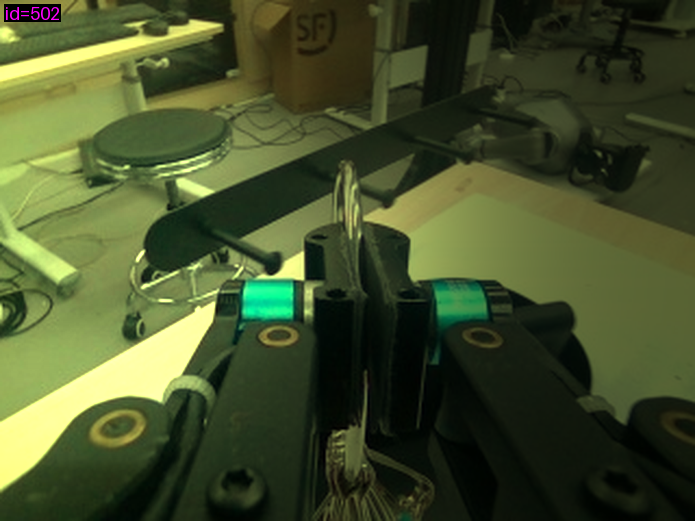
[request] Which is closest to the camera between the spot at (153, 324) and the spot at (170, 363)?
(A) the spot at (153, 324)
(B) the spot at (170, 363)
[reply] (B) the spot at (170, 363)
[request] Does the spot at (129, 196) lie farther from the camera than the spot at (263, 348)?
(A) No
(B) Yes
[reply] (B) Yes
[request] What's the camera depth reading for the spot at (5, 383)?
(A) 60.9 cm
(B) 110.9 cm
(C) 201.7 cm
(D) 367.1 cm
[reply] (B) 110.9 cm
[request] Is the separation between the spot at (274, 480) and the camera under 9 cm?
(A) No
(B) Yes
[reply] (B) Yes
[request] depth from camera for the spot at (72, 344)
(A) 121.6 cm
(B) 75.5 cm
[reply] (A) 121.6 cm
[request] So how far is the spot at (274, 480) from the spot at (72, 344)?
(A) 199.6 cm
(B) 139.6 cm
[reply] (B) 139.6 cm
